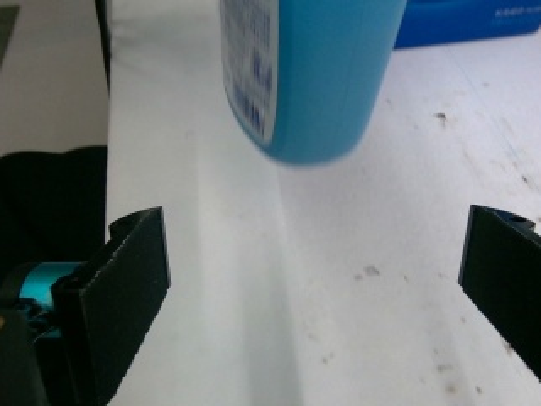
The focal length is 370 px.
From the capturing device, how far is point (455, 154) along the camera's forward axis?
0.272m

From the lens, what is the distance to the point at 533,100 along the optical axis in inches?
11.71

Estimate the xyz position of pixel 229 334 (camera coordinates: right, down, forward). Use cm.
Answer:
(-2.4, 7.6, 21.2)

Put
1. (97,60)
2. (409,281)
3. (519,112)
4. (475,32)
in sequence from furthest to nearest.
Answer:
(97,60)
(475,32)
(519,112)
(409,281)

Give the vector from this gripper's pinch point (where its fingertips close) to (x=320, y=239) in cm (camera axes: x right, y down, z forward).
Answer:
(2.2, 1.7, 12.8)

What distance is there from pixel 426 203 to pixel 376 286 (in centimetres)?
7.2

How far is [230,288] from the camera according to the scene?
0.739ft

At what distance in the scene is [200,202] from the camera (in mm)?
254

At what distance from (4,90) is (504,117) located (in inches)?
58.50

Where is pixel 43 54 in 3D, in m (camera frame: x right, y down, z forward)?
(-0.823, -0.536, 1.330)

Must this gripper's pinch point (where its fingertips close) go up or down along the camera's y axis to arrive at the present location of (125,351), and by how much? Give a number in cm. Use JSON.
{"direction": "down", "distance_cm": 2.4}

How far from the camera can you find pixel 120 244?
0.256 feet

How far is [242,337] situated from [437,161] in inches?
7.28

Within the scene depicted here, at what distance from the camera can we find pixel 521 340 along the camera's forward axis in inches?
3.05

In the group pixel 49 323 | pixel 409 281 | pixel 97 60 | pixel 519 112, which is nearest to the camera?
pixel 49 323

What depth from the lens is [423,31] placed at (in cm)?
31.3

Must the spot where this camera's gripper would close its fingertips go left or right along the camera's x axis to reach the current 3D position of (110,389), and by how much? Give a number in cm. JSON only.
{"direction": "left", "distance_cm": 4.0}

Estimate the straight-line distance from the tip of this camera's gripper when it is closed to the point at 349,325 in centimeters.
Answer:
12.6

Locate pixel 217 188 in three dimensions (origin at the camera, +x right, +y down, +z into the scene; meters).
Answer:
(-0.037, -0.010, 0.259)

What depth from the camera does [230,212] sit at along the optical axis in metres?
0.250

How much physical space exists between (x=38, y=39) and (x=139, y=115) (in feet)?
4.681

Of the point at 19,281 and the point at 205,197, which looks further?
the point at 205,197

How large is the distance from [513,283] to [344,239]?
16.0 centimetres

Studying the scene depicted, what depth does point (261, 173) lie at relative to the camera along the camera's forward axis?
265 millimetres

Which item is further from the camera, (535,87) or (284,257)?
(535,87)

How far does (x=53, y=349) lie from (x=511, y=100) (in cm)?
35.0

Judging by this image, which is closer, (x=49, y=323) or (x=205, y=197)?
(x=49, y=323)
